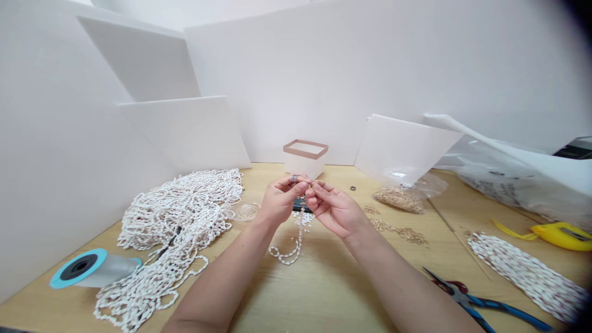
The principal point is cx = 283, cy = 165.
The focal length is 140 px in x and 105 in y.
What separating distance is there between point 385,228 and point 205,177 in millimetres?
632

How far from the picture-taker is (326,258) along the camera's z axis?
33.7 cm

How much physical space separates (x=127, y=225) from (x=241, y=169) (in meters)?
0.41

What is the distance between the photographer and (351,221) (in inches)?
8.39

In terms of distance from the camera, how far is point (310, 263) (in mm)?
329

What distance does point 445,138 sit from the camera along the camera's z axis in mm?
350

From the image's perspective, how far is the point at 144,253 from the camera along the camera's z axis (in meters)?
0.37

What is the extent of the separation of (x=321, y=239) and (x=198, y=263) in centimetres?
30.8

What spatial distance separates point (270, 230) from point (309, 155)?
0.33 m

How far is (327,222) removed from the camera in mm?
240

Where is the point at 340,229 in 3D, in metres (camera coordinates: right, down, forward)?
(0.087, 0.130, 0.223)

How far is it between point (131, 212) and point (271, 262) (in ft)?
1.31

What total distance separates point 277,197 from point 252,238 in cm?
9.9

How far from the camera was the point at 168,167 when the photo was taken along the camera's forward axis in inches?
22.69

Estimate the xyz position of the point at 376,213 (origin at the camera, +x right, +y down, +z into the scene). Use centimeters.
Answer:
(28.3, 19.0, 44.0)

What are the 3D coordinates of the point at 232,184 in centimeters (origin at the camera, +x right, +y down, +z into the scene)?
(-19.6, 9.2, 55.5)

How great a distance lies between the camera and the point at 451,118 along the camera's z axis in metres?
0.29

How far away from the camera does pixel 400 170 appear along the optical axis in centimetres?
44.9
